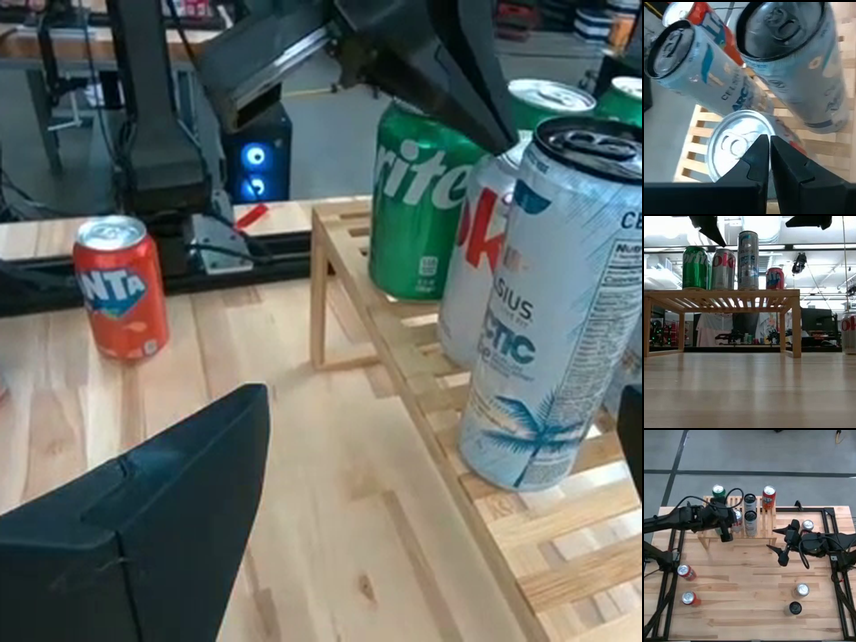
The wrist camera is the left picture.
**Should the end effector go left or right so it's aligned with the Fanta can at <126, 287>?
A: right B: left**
B: left

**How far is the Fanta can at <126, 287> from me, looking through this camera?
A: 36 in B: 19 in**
B: 19 in

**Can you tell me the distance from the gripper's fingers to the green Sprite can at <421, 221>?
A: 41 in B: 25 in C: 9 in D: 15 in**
C: 9 in

